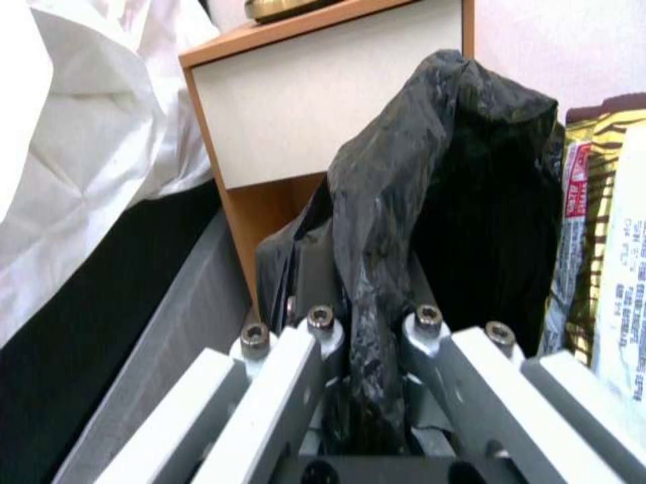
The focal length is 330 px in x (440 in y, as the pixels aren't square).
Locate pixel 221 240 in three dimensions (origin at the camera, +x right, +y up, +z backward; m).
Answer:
(-0.198, -0.002, -0.645)

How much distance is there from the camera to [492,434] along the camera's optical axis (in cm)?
6.7

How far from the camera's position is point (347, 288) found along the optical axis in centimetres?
9.9

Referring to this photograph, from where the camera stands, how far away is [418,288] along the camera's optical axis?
0.102 m

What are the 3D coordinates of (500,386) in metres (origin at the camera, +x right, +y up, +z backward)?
(0.037, -0.023, -0.066)

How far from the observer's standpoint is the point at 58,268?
30.2 centimetres

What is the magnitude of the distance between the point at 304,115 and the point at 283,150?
54 millimetres

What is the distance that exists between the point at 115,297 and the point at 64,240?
0.383ft

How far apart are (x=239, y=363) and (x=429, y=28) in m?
0.411

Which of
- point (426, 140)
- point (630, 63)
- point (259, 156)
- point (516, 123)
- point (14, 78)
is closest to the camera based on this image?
point (426, 140)

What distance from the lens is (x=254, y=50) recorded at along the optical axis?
1.454 feet

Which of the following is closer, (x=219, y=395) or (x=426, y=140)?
(x=219, y=395)

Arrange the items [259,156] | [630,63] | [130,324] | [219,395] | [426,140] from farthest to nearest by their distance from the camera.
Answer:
[630,63]
[259,156]
[130,324]
[426,140]
[219,395]

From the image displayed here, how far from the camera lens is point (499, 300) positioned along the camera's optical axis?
184 mm

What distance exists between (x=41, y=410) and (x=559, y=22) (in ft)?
3.069

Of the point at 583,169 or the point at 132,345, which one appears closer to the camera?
the point at 583,169

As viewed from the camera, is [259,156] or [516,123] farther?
[259,156]

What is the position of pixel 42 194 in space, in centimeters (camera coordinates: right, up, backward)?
(-25.4, 3.1, -29.4)

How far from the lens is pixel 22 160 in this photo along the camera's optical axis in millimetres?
221

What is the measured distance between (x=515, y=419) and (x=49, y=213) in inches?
14.80

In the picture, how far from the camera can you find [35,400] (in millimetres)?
309

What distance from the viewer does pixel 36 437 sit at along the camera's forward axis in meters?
0.305

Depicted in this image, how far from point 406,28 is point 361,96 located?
82 millimetres
